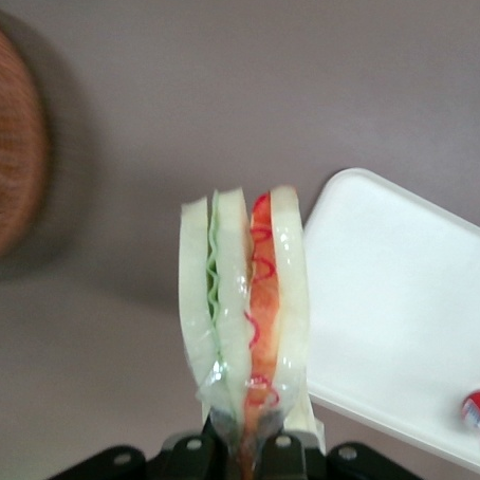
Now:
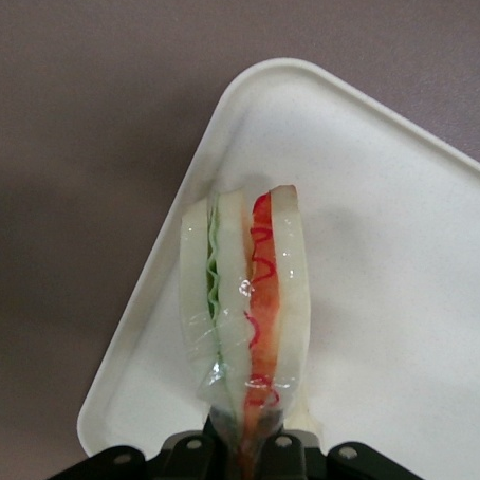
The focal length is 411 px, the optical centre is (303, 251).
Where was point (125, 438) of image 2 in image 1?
hidden
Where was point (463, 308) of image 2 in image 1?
[439, 277]
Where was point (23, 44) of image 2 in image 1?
[231, 166]
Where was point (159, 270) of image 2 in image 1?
hidden
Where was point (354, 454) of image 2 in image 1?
on the gripper
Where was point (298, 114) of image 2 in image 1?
[359, 191]
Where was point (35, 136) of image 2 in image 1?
hidden
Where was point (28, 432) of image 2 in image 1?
hidden
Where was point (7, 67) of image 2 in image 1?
[222, 176]
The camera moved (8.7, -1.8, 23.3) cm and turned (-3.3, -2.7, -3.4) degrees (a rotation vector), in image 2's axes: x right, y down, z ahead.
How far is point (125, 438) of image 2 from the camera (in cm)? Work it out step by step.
Match in image 1: hidden, so can't triangulate
Estimated depth ≈ 26.1 cm
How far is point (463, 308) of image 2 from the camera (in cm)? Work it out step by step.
Match in image 1: (439, 277)
Lens distortion: small
With the camera's turn undone = (439, 277) rotated by (3.3, 2.7, 3.4) degrees = (459, 262)
Shift in y = 262 - 308 = -46 px
Pixels from centre = 262 - 251 = 11 px
Depth = (focal length × move down - pixels from centre × move ahead) / shift = (411 × (-1.8) - 11 × 23.3) / (-46) = (-739.8 - 256.3) / (-46) = -996.1 / (-46) = 21.7 cm
